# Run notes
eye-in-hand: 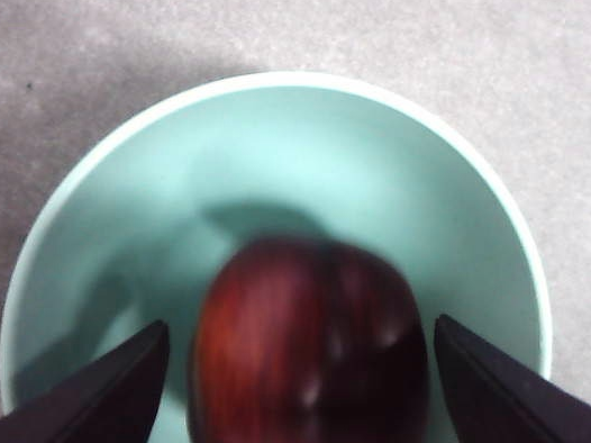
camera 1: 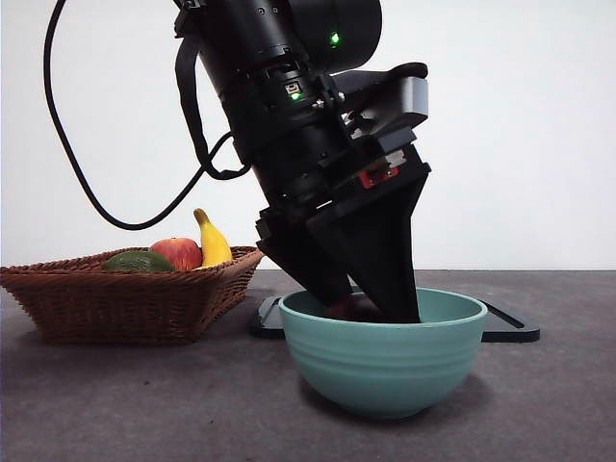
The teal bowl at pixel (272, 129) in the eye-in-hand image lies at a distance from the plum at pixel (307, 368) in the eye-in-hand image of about 6.3 cm.
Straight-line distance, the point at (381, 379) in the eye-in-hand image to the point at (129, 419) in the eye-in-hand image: 5.1 cm.
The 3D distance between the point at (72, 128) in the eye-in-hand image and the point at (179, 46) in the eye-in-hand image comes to 4.3 cm.
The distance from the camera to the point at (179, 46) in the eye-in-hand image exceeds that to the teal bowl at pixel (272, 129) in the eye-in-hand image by 3.3 cm.
